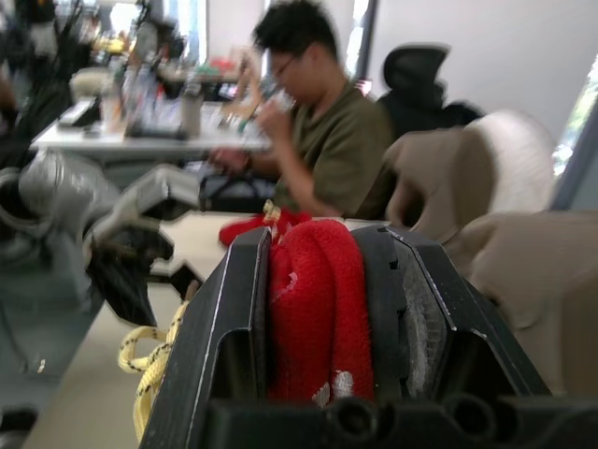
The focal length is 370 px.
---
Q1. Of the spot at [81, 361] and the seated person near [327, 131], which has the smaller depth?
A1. The spot at [81, 361]

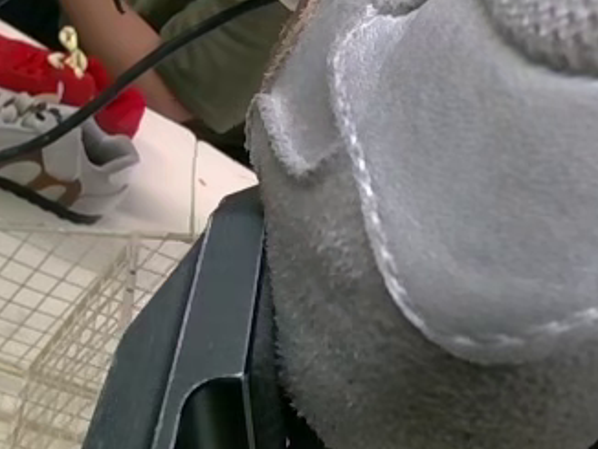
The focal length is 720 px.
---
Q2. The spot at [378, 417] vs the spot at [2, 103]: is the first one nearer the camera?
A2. Yes

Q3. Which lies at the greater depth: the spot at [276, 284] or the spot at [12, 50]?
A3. The spot at [12, 50]

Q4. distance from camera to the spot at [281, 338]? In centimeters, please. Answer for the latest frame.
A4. 7.0 centimetres

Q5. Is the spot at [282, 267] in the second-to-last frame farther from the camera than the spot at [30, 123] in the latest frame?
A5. No

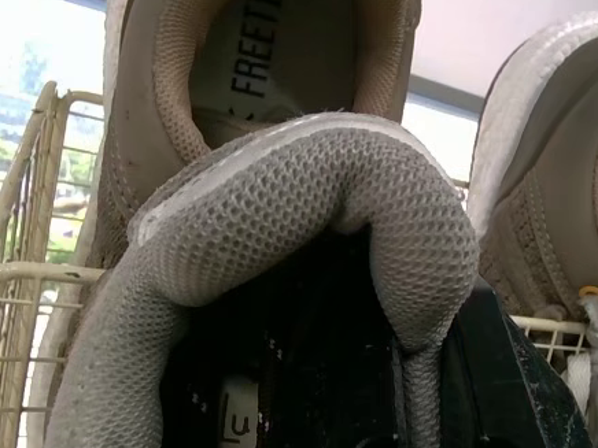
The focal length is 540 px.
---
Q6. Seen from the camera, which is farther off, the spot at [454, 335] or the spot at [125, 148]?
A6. The spot at [125, 148]

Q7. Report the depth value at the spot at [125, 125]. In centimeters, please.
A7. 11.5 centimetres

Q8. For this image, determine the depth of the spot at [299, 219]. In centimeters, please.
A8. 6.2 centimetres

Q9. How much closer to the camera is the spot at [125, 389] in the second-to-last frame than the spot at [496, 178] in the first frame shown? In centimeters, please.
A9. 20.8 centimetres

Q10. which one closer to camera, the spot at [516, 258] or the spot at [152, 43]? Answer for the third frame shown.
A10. The spot at [152, 43]

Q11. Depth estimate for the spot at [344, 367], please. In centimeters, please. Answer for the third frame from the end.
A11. 7.1 centimetres

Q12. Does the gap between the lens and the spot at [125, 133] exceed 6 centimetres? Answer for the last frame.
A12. Yes

